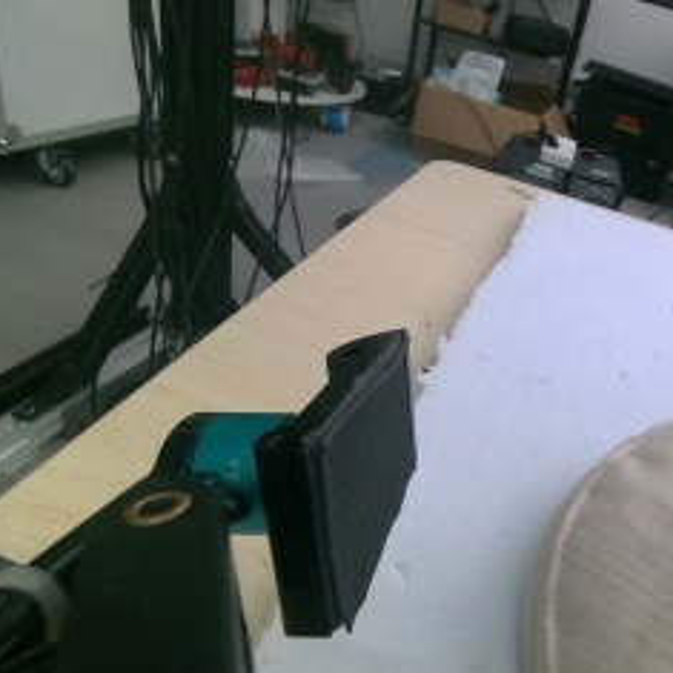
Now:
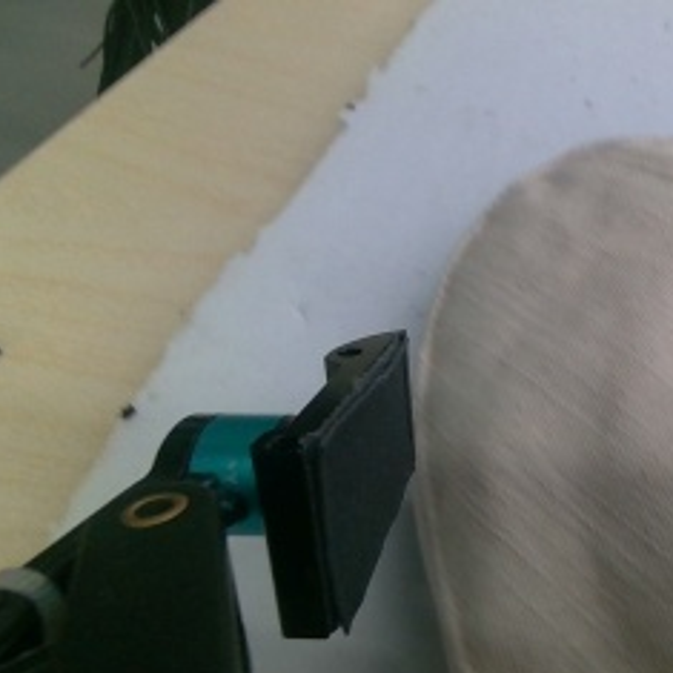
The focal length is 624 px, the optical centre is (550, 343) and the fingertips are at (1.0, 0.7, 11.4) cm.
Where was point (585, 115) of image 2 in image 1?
[623, 386]
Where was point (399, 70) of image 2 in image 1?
[463, 339]
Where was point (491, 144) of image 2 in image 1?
[548, 409]
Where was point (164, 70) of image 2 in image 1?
[248, 324]
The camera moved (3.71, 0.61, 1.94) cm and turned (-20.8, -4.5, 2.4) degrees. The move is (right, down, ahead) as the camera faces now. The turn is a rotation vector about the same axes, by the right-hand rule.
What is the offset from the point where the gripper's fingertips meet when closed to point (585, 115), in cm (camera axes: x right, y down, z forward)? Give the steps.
Match in image 1: (623, 386)
Lens distortion: small
Corrected for the turn = (623, 386) rotated by (20.8, 4.5, -2.4) degrees = (675, 148)
Shift in x = 675 − 585 = 90 px
Pixels from centre = 675 − 550 = 125 px
Depth = (focal length × move right − pixels from centre × move ahead) ÷ shift = (624 × 3.71 − 125 × 1.94) ÷ 90 = (2315.04 − 242.5) ÷ 90 = 2072.54 ÷ 90 = 23.0 cm
Right of the camera = (x − centre x) × depth ÷ focal length = (585 − 550) × 23.0 ÷ 624 = 1.3 cm
Down from the camera = (y − centre y) × depth ÷ focal length = (115 − 343) × 23.0 ÷ 624 = -8.4 cm
Offset = (right, down, depth) − fingertips = (1.3, -8.4, 23.0) − (1.0, 0.7, 11.4) = (0.3, -9.1, 11.6) cm
Would closing now pinch that exact spot? no
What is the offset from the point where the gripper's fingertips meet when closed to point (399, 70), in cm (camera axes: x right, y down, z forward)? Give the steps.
Match in image 1: (463, 339)
Lens distortion: small
Corrected for the turn = (463, 339) rotated by (20.8, 4.5, -2.4) degrees = (504, 105)
Shift in x = 504 − 399 = 105 px
Pixels from centre = 504 − 550 = -46 px
Depth = (focal length × move right − pixels from centre × move ahead) ÷ shift = (624 × 3.71 − (-46) × 1.94) ÷ 105 = (2315.04 − (-89.24)) ÷ 105 = 2404.28 ÷ 105 = 22.9 cm
Right of the camera = (x − centre x) × depth ÷ focal length = (399 − 550) × 22.9 ÷ 624 = -5.5 cm
Down from the camera = (y − centre y) × depth ÷ focal length = (70 − 343) × 22.9 ÷ 624 = -10.0 cm
Offset = (right, down, depth) − fingertips = (-5.5, -10.0, 22.9) − (1.0, 0.7, 11.4) = (-6.5, -10.7, 11.5) cm
Would closing now pinch that exact spot? no
